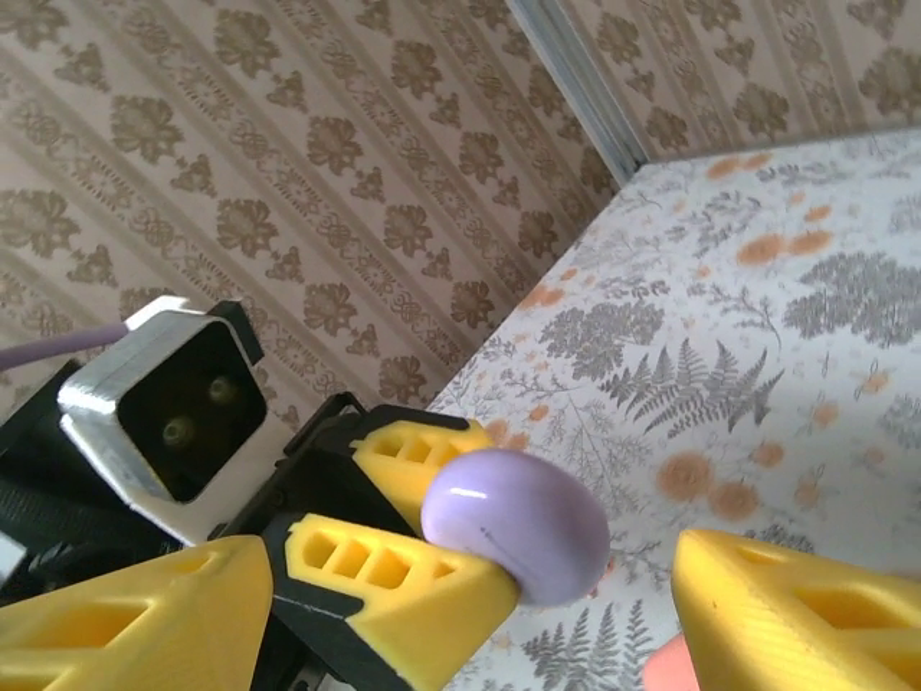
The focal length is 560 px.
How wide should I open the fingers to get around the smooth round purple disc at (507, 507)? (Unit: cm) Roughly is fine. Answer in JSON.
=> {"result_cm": 3}
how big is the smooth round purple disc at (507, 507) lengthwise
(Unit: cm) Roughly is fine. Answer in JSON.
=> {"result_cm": 5}
